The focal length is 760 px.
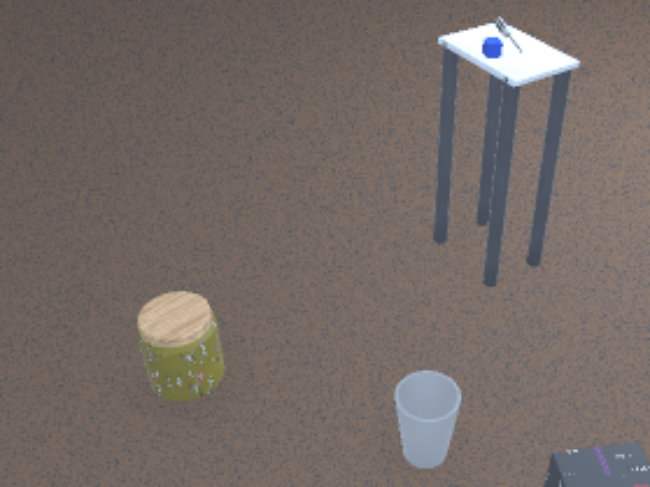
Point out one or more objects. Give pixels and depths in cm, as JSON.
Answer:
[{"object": "cup", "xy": [427, 401], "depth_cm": 80.1}, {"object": "jar", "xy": [180, 346], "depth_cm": 83.5}]

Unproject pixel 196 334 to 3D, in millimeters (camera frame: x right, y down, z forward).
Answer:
(-135, 98, 838)

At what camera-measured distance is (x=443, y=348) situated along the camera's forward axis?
929 millimetres

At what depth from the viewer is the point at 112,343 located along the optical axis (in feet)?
3.182

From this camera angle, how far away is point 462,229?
1120 millimetres

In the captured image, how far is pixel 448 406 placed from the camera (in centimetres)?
78.5

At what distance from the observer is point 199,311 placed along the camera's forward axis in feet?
2.818

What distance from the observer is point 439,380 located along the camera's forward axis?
782 mm

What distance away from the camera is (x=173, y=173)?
127.7 cm

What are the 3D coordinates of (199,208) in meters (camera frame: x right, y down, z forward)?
(-0.189, -0.053, 1.194)

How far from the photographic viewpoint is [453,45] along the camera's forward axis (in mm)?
903
